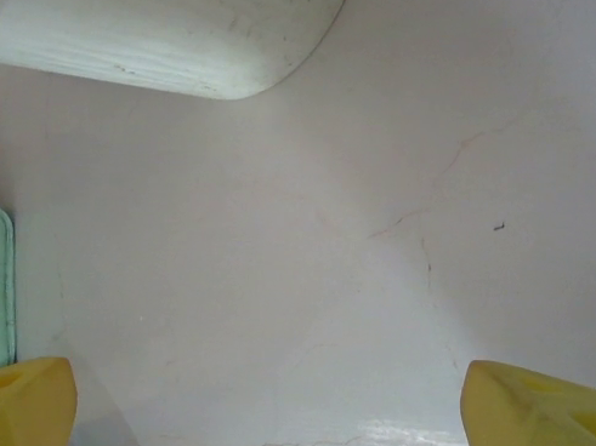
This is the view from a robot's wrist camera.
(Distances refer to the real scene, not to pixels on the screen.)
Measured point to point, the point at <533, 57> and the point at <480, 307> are 13.9 cm apart.
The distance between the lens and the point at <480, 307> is 27.8 cm.
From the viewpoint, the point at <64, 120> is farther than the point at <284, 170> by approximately 19.9 cm.
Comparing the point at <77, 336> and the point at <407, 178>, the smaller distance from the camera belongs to the point at <407, 178>.
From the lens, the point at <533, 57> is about 26.1 cm away.
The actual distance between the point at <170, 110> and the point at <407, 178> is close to 24.6 cm.
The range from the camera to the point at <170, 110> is 44.0 cm.
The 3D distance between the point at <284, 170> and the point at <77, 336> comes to 35.3 cm.
